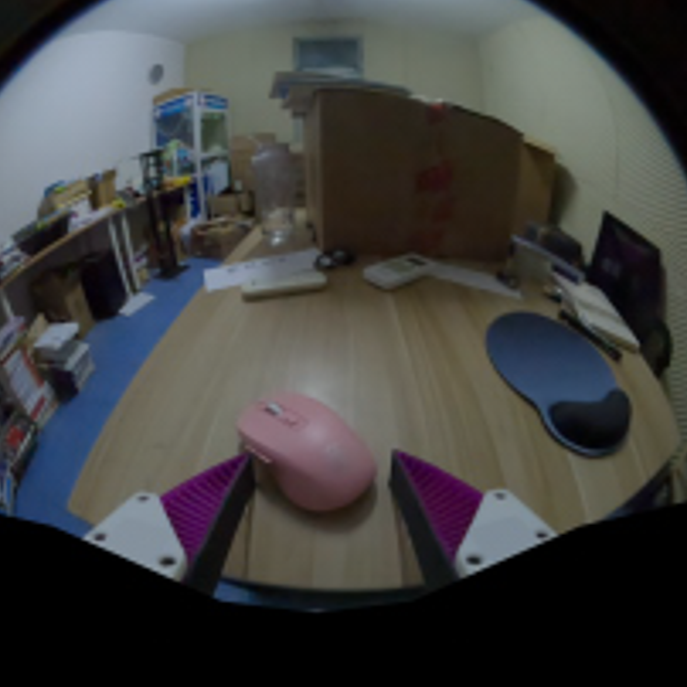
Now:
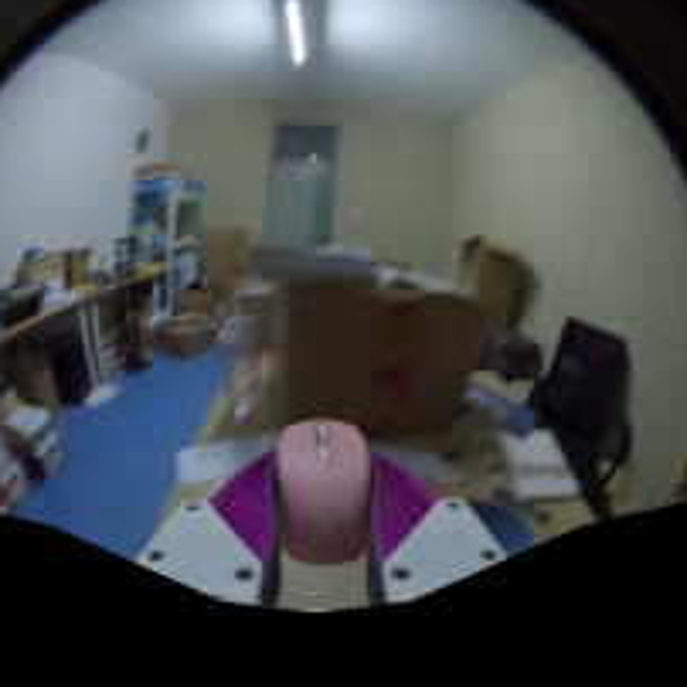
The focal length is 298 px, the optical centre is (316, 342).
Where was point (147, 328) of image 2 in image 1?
[181, 234]
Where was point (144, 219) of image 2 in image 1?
[168, 138]
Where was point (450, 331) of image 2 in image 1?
[489, 146]
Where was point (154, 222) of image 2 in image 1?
[179, 139]
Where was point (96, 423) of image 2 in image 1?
[131, 330]
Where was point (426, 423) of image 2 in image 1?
[477, 247]
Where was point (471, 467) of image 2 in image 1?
[530, 291]
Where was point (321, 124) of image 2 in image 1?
[341, 37]
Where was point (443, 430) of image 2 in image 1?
[495, 260]
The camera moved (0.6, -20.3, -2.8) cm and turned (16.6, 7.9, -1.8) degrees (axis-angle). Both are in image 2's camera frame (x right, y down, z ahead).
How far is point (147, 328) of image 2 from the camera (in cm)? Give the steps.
Match in image 1: (181, 234)
Lens distortion: too large to triangulate
Depth ≈ 265.4 cm
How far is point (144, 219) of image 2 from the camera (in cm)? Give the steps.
Match in image 1: (168, 138)
Lens distortion: too large to triangulate
Depth ≈ 281.9 cm
